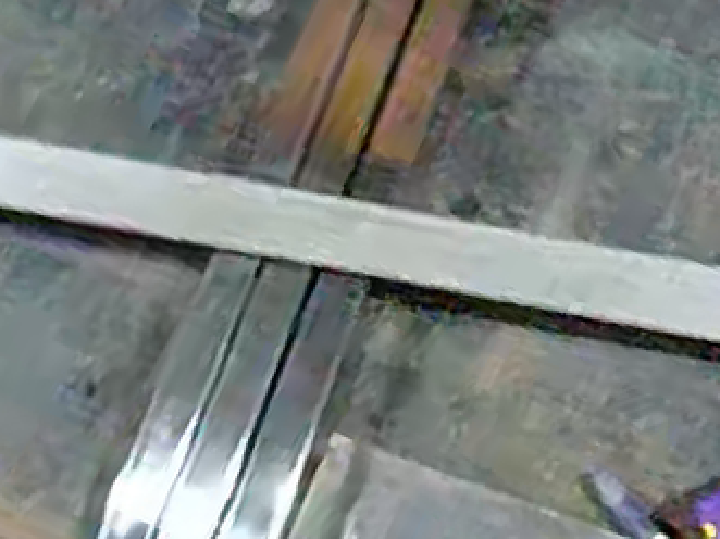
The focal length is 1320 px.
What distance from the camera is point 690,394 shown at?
2.188 ft

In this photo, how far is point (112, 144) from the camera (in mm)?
774

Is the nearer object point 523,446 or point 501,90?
point 523,446

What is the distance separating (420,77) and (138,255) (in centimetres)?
18.3

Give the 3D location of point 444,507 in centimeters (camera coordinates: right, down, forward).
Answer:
(4.4, 12.3, 67.6)

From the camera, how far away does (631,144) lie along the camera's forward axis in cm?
73.8

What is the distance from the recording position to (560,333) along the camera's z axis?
697mm

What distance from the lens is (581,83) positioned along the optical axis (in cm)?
75.3

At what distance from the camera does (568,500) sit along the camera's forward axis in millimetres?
664

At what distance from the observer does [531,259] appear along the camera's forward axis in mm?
710

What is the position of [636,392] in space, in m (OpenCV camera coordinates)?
(0.144, 0.064, 0.677)

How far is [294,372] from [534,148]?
0.611 ft

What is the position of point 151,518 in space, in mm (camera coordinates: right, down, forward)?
(-102, 123, 667)

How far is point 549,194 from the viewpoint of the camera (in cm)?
72.7

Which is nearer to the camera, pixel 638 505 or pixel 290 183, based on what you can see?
pixel 638 505

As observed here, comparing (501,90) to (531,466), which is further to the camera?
(501,90)

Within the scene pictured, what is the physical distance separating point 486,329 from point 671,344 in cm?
9.9

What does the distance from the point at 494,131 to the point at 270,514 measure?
9.65 inches

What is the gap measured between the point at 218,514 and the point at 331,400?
83 millimetres

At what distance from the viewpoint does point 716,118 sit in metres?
0.742

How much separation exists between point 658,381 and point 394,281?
149 mm
